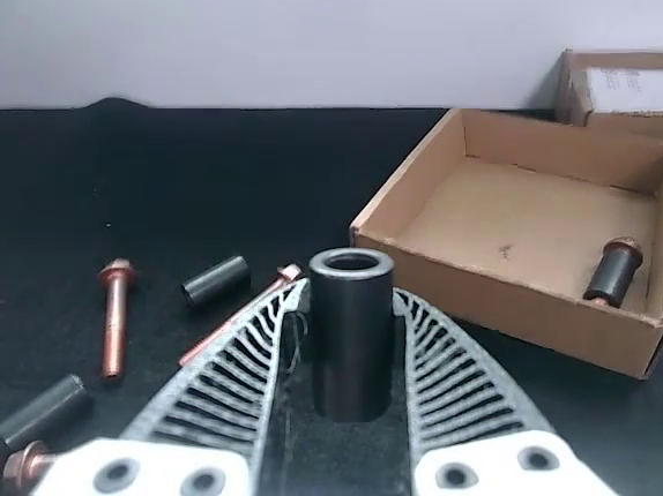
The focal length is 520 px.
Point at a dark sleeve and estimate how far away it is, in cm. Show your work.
Position in the image: (349, 333)
Edges: (351, 248), (353, 421)
Apparent size = sqrt((353 - 351)^2 + (421 - 248)^2) = 173 px
True size: about 4.0 cm
Distance from the camera = focal length * true size / apparent size = 520 * 4.0 / 173 = 12.0 cm
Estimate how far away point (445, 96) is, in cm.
45.5
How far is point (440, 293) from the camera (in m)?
0.262
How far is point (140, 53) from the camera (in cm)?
47.4
